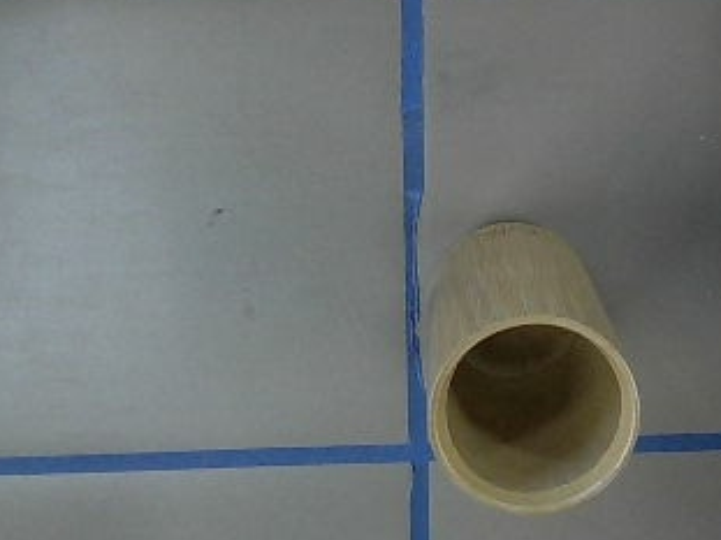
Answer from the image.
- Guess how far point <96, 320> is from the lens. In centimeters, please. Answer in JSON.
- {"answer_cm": 55.0}
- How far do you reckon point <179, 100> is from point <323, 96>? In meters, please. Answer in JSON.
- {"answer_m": 0.067}
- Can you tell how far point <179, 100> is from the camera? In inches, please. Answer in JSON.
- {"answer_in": 20.2}
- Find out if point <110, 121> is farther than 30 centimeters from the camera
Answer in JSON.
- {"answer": true}
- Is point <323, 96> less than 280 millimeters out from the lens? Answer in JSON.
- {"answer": false}
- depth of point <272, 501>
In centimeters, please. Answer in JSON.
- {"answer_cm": 57.6}
